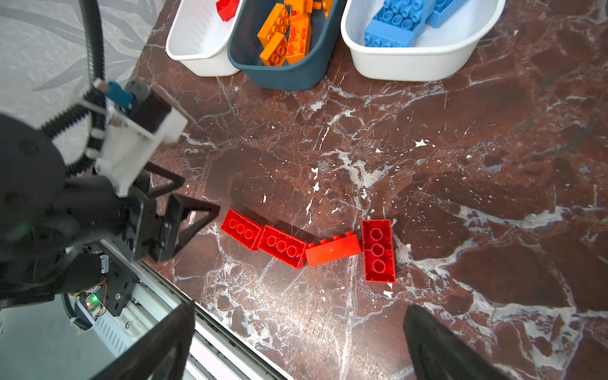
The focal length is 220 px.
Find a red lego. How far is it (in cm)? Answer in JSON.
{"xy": [378, 254], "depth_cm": 24.1}
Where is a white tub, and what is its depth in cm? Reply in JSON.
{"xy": [442, 50], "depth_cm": 22.1}
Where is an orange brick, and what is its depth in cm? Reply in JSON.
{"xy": [277, 21], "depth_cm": 36.6}
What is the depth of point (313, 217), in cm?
29.8
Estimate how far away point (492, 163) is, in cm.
23.8
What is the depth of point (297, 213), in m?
0.308
